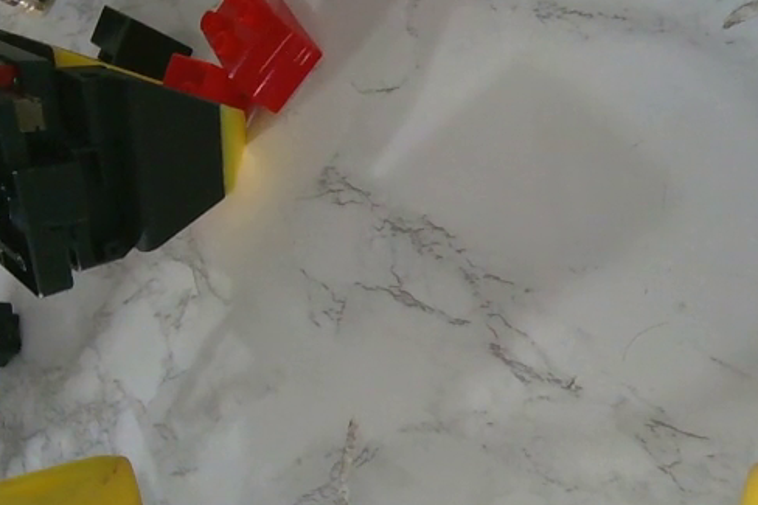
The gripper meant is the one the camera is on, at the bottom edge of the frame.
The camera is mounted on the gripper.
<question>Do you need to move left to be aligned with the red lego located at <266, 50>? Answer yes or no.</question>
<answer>yes</answer>
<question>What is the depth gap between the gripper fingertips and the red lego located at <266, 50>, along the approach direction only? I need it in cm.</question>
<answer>17.8 cm in the pointing direction.</answer>
